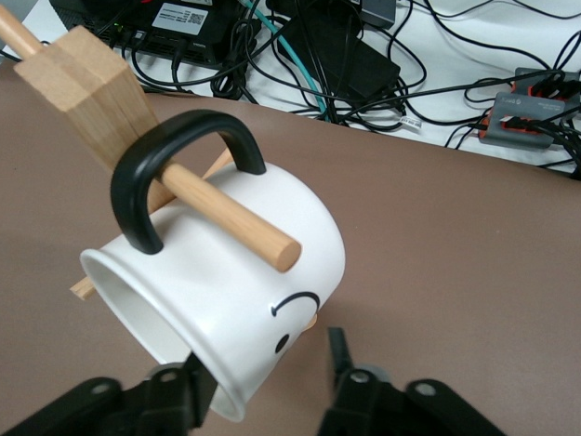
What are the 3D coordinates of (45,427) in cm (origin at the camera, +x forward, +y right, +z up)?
(9.4, -6.4, -5.5)

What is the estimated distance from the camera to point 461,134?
523 mm

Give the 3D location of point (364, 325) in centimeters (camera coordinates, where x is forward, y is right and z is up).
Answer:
(41.0, 8.5, -12.4)

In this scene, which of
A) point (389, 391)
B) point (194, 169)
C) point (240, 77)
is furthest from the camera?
point (240, 77)

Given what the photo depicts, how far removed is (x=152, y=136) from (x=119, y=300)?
99 mm

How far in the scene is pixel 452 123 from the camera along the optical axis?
0.53m

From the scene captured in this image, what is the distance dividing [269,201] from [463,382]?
361 mm

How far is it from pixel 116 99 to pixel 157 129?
1.6cm

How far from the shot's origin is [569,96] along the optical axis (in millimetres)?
503

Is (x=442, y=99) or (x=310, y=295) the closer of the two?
(x=310, y=295)

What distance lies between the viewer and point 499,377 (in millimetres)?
390

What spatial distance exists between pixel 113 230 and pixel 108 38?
0.31m

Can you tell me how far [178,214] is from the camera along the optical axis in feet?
0.47

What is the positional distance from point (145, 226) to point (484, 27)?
27.52 inches

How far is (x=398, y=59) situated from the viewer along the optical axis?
0.58m

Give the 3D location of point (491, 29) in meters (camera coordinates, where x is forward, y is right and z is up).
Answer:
(0.607, 0.342, 0.322)

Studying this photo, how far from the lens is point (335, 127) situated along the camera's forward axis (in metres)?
0.51

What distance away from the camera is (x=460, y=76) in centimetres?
56.8

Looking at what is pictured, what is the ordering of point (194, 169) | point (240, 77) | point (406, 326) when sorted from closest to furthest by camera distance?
point (406, 326), point (194, 169), point (240, 77)

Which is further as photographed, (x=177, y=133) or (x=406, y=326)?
(x=406, y=326)

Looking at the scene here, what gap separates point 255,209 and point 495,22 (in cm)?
67.9

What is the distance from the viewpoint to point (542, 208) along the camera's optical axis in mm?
469
